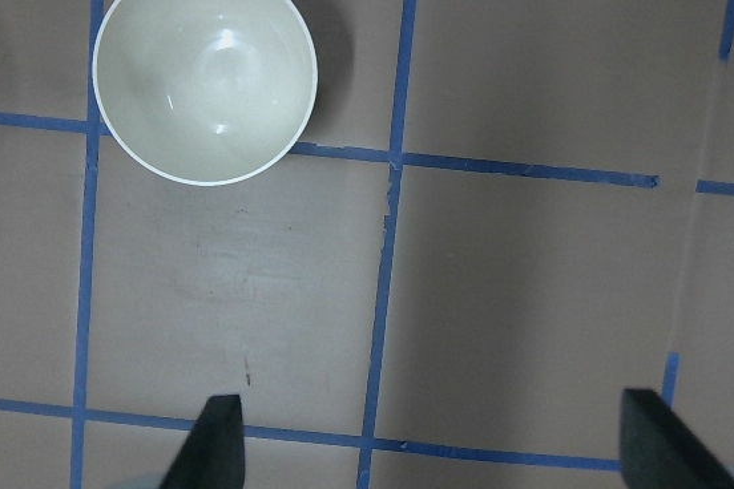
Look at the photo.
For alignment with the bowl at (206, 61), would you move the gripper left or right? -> Left
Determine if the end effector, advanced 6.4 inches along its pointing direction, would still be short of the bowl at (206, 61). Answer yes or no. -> Yes
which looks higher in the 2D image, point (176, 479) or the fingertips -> The fingertips
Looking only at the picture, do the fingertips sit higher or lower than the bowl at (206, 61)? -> Lower
